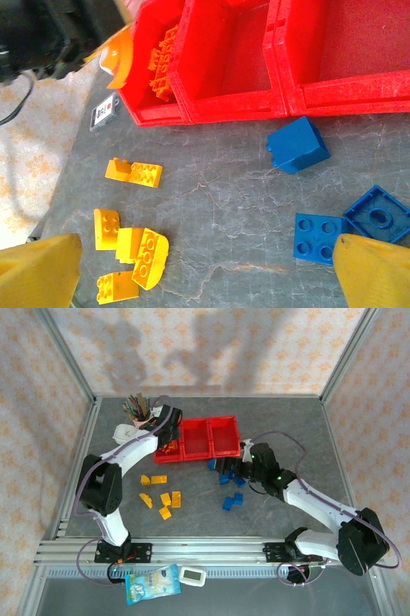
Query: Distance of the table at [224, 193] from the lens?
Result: 28 cm
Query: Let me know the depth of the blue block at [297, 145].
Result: 21 cm
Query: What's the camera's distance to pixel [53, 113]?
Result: 64 cm
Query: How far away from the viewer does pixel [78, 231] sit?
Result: 47 cm
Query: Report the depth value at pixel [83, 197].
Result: 50 cm
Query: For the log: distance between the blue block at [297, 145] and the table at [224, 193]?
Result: 11 cm
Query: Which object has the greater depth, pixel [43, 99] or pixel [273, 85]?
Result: Pixel [43, 99]
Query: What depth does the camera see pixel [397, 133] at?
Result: 19 cm
